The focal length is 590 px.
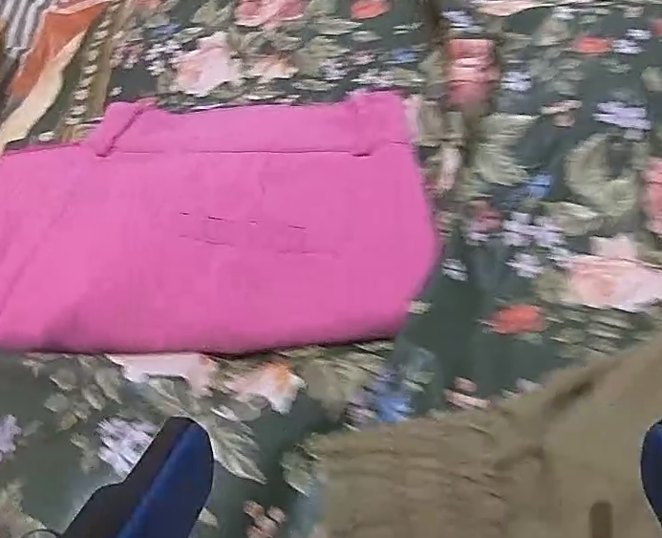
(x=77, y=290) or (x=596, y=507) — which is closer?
(x=596, y=507)

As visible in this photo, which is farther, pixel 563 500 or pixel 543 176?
pixel 543 176

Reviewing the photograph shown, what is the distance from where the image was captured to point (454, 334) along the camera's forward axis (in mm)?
238

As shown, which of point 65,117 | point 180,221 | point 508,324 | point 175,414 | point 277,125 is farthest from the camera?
point 65,117

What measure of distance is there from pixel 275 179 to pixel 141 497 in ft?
0.76

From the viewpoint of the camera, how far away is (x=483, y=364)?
226mm

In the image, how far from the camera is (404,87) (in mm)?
358

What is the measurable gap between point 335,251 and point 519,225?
9.0 centimetres

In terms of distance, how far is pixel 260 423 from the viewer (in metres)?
0.22

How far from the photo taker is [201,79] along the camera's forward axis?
16.96 inches

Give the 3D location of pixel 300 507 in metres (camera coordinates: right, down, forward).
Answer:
(-0.014, 0.089, 0.208)

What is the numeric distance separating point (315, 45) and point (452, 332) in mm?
274

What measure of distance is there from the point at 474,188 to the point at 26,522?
25.6 cm

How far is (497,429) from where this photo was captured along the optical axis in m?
0.17

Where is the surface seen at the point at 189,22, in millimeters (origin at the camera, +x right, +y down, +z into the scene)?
(-127, -208, 463)

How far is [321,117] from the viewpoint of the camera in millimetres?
332

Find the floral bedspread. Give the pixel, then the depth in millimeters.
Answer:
(520, 53), 327 millimeters

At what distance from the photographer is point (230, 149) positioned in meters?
0.32

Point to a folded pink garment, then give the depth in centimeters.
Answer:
(204, 234), 28.1 centimeters
